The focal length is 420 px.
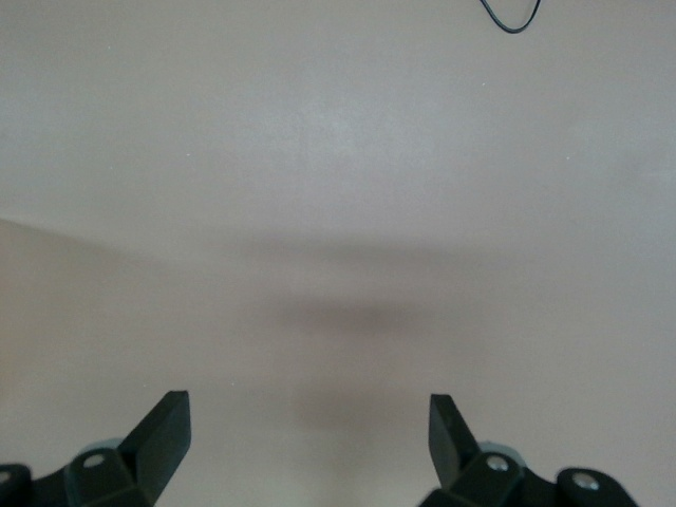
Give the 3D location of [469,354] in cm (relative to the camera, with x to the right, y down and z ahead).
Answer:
(17.8, 14.9, 60.1)

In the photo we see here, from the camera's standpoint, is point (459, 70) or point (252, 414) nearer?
point (459, 70)

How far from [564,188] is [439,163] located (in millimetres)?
170

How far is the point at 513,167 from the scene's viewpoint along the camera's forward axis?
0.554 metres

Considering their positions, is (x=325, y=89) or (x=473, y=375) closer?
(x=325, y=89)

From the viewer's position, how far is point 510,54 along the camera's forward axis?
1.749ft

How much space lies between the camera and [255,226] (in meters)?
0.564

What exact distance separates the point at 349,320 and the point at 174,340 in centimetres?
24.7

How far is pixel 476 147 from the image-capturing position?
0.549m

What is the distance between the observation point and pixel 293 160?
1.798 feet

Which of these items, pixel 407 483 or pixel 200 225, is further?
pixel 407 483

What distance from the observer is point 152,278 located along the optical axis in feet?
1.886

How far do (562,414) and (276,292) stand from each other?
0.453 metres

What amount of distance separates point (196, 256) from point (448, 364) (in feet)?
1.262

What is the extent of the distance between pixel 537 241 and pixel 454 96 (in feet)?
0.731

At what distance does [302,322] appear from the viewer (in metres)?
0.590

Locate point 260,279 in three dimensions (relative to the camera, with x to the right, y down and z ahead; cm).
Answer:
(-11.6, 4.0, 57.8)

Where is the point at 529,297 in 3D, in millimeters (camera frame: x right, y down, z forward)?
(257, 65, 586)

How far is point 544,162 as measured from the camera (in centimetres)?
55.4

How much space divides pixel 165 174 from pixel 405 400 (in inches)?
18.06

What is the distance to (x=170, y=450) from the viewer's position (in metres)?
0.124
